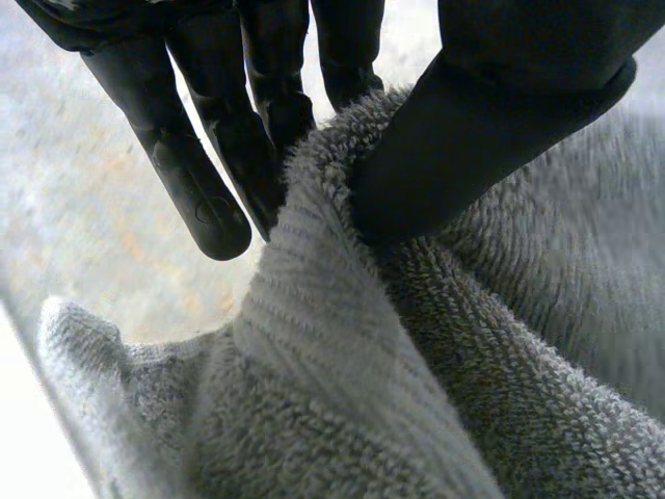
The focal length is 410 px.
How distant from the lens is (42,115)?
702 mm

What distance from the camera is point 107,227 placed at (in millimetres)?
708

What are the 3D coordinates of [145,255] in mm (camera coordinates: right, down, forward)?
(-329, 4, 713)

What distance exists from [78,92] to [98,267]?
0.314 meters

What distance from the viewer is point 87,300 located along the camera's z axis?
27.15 inches

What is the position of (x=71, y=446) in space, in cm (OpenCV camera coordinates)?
(-41.6, 30.7, 64.1)

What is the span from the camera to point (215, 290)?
0.724 metres

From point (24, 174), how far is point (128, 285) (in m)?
0.258

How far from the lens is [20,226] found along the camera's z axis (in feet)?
2.242

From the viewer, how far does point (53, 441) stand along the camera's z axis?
2.029 ft

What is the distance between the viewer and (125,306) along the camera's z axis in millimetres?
698

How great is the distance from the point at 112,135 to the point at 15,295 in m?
0.315

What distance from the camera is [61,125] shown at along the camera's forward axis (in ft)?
2.318

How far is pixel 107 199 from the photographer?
2.324ft

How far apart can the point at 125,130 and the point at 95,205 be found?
14.4 cm

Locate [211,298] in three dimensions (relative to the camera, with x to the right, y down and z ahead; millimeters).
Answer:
(-216, 81, 721)

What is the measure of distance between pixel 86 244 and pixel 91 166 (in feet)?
0.450

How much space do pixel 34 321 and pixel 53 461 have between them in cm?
22.4
